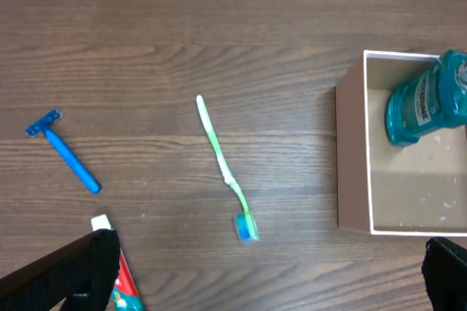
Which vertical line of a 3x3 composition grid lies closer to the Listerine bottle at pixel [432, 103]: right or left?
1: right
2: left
1
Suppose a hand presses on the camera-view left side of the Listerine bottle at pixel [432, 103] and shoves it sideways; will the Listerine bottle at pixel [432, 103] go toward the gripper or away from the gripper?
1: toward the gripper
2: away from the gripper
2
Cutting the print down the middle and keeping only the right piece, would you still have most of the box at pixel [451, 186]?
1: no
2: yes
2
